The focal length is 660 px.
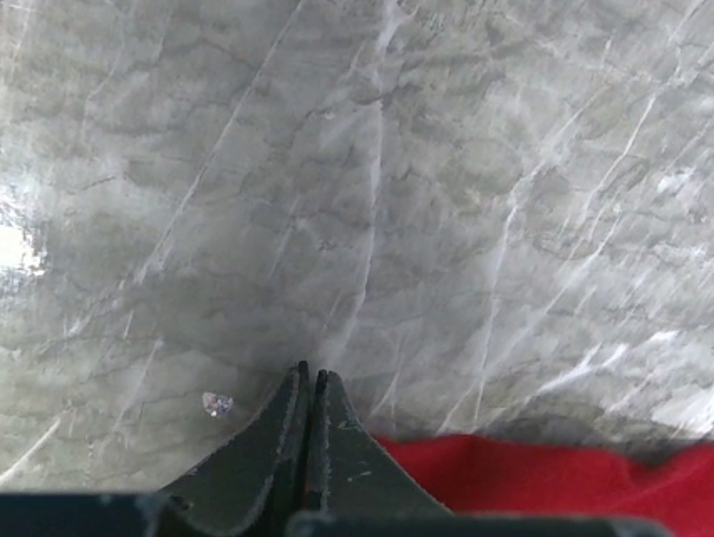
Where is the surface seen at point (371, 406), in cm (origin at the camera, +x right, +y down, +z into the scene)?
(0.3, 3.4, 16.0)

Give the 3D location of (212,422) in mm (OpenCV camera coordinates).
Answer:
(-33, 35, 149)

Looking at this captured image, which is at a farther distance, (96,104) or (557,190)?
(557,190)

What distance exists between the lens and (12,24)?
10.8 cm

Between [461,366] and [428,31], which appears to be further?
[461,366]

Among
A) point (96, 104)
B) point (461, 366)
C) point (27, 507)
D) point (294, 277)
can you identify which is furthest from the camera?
point (461, 366)

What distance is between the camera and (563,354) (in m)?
0.171

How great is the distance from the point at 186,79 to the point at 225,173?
0.061 ft

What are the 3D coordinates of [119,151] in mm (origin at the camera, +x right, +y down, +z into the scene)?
(-44, -21, 121)

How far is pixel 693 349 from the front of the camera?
18.3 cm

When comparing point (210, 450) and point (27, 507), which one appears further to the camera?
point (210, 450)

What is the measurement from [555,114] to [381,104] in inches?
1.55

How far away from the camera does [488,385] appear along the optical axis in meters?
0.168

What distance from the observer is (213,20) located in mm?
117

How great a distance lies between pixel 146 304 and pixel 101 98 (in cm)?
4.1

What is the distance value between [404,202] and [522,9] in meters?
0.044

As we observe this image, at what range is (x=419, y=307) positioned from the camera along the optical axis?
153 millimetres

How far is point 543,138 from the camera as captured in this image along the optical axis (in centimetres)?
14.4

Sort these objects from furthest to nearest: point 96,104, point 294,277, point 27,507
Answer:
1. point 294,277
2. point 96,104
3. point 27,507

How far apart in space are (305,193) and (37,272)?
5.4 cm

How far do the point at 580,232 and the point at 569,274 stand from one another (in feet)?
0.035

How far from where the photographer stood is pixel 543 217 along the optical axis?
0.500ft

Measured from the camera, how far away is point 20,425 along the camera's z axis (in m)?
0.136
